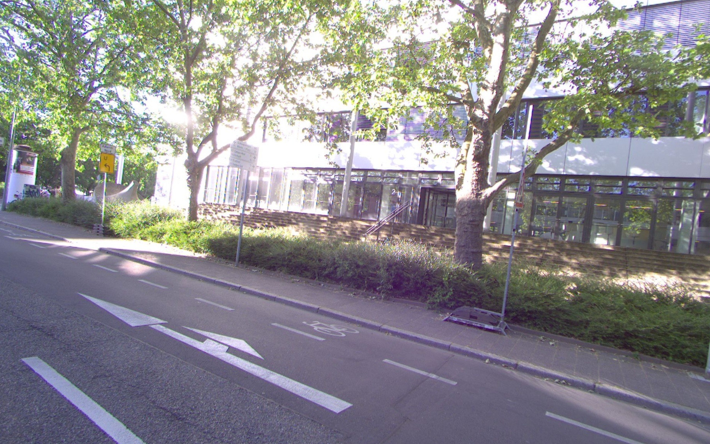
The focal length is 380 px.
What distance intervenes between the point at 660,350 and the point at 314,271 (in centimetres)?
722

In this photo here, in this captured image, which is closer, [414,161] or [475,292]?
[475,292]

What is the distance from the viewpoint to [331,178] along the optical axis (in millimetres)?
31949

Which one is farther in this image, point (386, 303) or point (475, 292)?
point (386, 303)

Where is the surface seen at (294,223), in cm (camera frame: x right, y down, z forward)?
(-323, 10, 2021)

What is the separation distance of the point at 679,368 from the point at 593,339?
1198mm

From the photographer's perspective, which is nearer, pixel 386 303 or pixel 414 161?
pixel 386 303

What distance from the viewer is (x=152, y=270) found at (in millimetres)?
9641

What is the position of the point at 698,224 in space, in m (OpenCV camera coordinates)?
(14.97, 0.12, 16.80)

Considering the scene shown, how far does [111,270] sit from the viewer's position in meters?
8.74

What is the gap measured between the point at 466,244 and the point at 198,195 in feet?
32.9

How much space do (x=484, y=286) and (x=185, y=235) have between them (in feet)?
32.9

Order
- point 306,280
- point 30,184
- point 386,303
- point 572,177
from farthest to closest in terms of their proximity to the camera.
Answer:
point 30,184 → point 572,177 → point 306,280 → point 386,303

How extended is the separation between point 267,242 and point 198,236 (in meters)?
2.89

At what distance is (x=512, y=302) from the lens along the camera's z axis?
7.56 meters

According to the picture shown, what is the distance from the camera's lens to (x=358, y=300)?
860cm

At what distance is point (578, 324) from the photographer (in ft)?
23.6

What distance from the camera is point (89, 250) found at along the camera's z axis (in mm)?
11822

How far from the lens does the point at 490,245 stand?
600 inches

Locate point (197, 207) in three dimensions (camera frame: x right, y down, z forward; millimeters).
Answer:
(-5817, -508, 14017)

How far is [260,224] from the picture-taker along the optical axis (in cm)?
2065

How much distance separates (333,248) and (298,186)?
17698mm

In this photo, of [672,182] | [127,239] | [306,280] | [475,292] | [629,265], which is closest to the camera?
[475,292]
